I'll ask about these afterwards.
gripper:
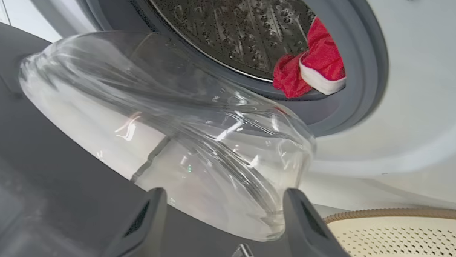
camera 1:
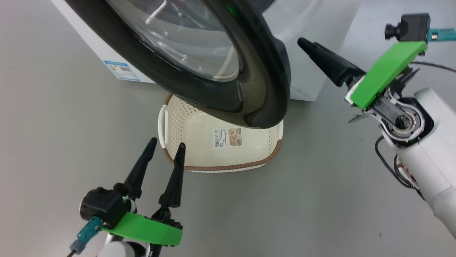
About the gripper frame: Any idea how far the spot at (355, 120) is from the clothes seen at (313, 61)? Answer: roughly 3.9 inches
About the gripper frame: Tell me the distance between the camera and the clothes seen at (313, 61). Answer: roughly 15.3 inches
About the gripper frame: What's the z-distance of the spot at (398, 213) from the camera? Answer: roughly 16.8 inches
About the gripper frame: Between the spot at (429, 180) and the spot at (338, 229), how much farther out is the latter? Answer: roughly 7.0 inches
